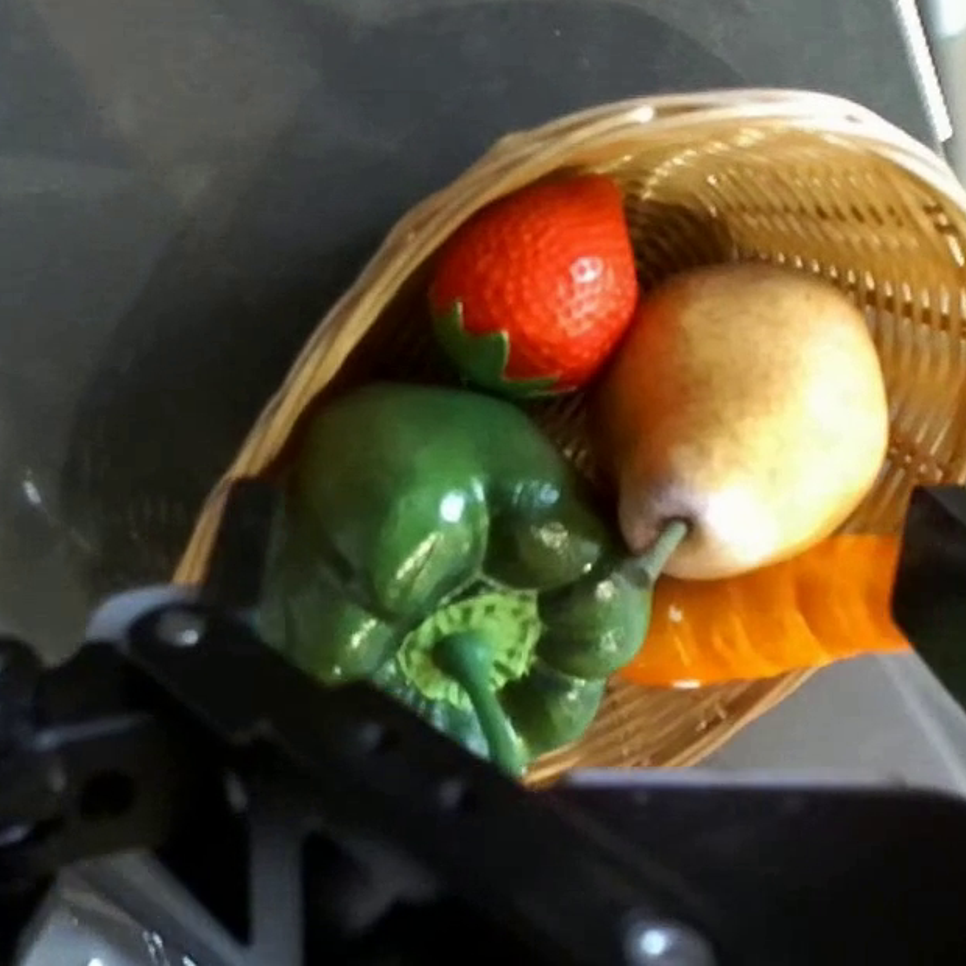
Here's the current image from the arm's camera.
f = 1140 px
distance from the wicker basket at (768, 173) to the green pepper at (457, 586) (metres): 0.108
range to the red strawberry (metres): 0.228
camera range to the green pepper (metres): 0.224
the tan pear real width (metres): 0.058
